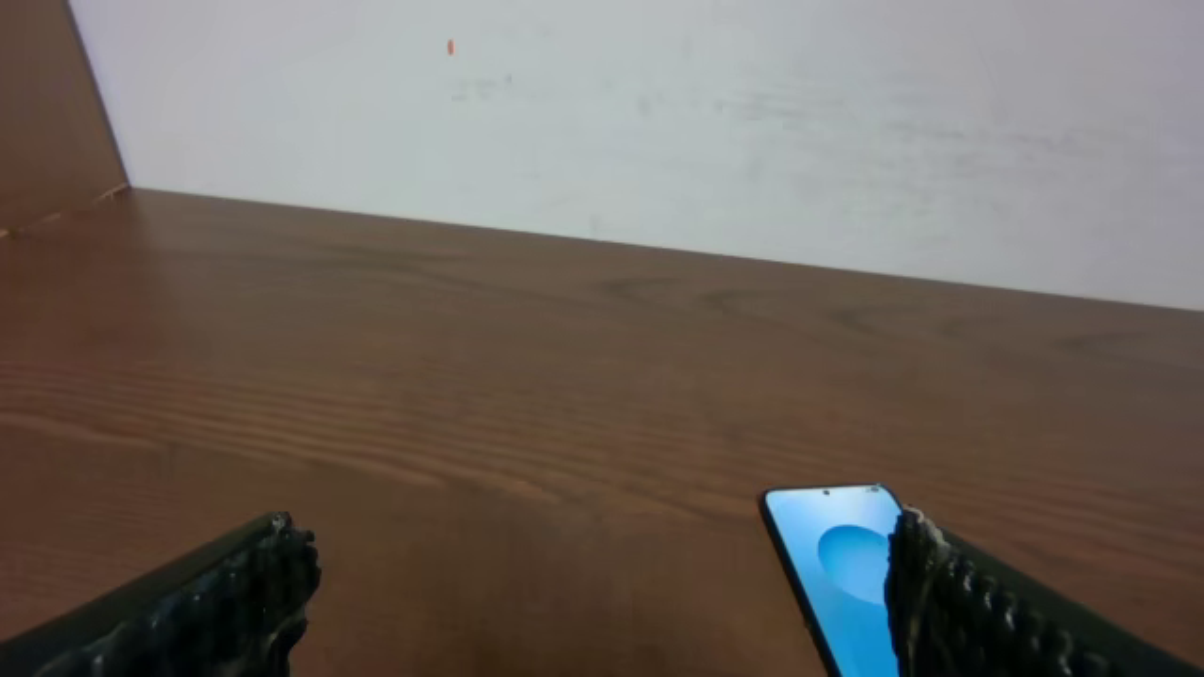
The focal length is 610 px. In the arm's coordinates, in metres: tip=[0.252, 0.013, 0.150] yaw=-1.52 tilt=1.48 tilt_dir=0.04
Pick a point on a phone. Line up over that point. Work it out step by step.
Phone: at (830, 523)
Where the gripper would land: below the picture
Offset right in the picture ≈ 0.127 m
Offset up in the picture ≈ 0.152 m
Picture right, in the arm's axes = (cos(yaw), sin(yaw)) = (cos(-1.52), sin(-1.52)) = (0.051, -0.999)
Picture up, in the arm's axes = (-sin(yaw), cos(yaw)) = (0.999, 0.051)
Move = offset right × picture right + offset up × picture up = 0.127 × (0.051, -0.999) + 0.152 × (0.999, 0.051) = (0.158, -0.119) m
New position = tip + move = (0.252, 0.013) + (0.158, -0.119) = (0.410, -0.106) m
Length of the move = √(0.158² + (-0.119)²) = 0.198 m
Already lined up (within 0.02 m)? 0.198 ≥ 0.02, so no
